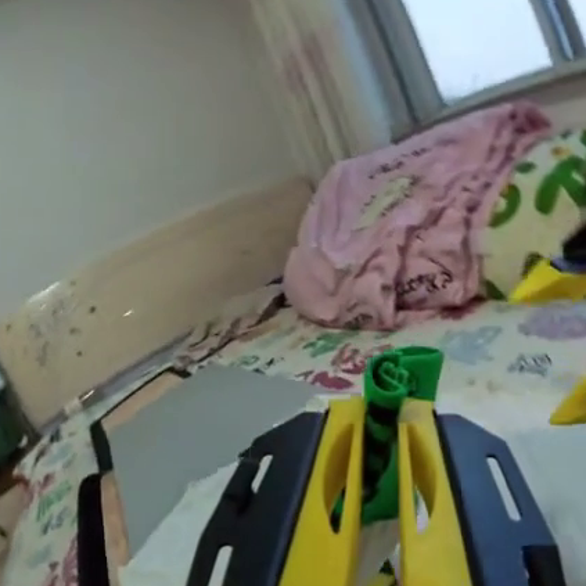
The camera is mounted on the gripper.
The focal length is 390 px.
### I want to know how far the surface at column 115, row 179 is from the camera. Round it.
2.76 meters, roughly.

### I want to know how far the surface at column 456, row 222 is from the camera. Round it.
1.12 meters, roughly.

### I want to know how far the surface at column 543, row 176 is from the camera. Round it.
0.97 meters, roughly.

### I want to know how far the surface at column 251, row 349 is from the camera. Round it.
1.68 meters, roughly.

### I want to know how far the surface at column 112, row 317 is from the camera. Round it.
2.63 meters, roughly.

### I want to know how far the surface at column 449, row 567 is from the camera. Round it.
0.06 meters, roughly.

